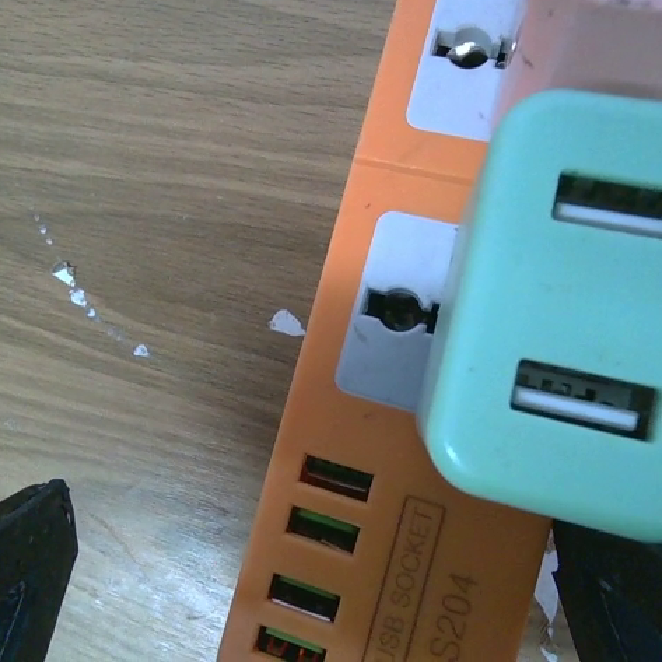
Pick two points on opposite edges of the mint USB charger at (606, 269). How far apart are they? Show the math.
Real span ≈ 3.9 cm
Edges: (556, 518), (641, 101)
Apparent span = sqrt((641 - 556)^2 + (518 - 101)^2) = 426 px
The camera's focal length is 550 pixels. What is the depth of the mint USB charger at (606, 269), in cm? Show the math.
Distance = focal length * real span / apparent span = 550 * 3.9 / 426 = 5.0 cm
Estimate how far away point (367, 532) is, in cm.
9.2
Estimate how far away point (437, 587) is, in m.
0.089
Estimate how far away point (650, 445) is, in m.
0.047
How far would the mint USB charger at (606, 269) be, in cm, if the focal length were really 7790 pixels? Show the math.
Distance = focal length * real span / apparent span = 7790 * 3.9 / 426 = 71.3 cm
